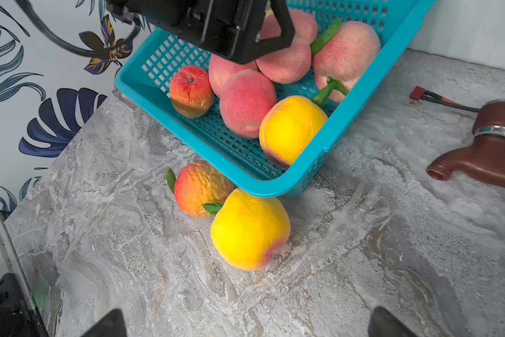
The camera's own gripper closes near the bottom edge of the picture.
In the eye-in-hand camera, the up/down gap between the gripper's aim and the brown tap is 3.4 centimeters up.
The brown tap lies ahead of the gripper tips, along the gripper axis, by 15.6 centimeters.
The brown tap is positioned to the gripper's right.
